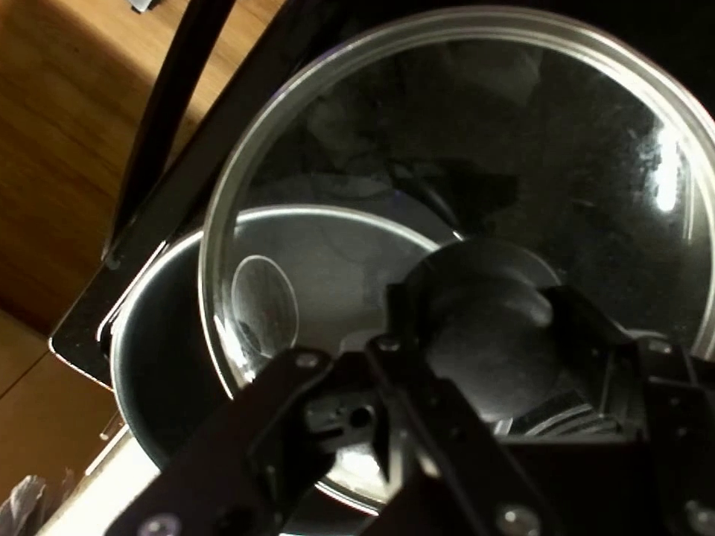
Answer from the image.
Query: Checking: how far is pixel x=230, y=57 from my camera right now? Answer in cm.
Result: The camera is 111.5 cm from pixel x=230, y=57.
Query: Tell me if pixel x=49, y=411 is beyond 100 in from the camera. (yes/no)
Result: No.
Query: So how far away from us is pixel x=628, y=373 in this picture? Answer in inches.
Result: About 4.5 in from the camera.
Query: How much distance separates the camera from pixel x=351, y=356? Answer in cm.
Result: Depth: 13.0 cm.
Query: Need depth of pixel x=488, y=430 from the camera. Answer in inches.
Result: I'd estimate 3.5 in.
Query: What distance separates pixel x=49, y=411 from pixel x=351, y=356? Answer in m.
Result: Straight line: 1.407 m.
